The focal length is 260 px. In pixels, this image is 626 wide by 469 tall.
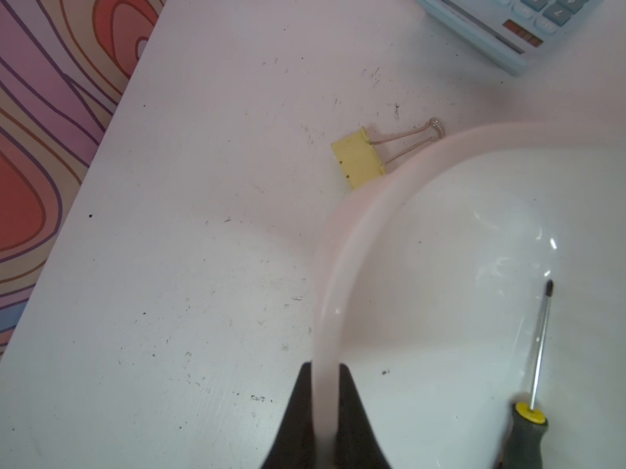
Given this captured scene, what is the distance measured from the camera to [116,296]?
26.5 centimetres

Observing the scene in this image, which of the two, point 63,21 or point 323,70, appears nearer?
point 323,70

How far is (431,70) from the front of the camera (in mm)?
241

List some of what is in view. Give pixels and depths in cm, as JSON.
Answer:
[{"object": "yellow binder clip", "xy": [358, 162], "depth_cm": 21.5}, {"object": "small black-and-yellow screwdriver", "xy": [530, 426], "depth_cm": 14.9}]

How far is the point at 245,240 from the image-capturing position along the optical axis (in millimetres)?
248

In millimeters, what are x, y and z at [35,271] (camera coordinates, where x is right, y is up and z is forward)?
(-348, -43, 341)

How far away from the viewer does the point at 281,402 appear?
8.58 inches

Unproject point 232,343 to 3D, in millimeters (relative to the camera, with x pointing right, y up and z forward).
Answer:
(-70, -90, 234)

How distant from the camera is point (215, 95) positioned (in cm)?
28.5

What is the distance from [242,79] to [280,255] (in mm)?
185

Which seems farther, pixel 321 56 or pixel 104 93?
pixel 104 93

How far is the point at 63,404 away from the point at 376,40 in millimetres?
445

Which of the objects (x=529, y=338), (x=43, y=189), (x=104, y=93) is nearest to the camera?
(x=529, y=338)

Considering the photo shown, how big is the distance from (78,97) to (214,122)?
194 mm

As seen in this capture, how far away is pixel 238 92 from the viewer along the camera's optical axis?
0.919 feet

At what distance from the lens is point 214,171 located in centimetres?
26.8

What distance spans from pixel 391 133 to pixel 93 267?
0.322m

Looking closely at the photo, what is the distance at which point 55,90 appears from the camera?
306mm
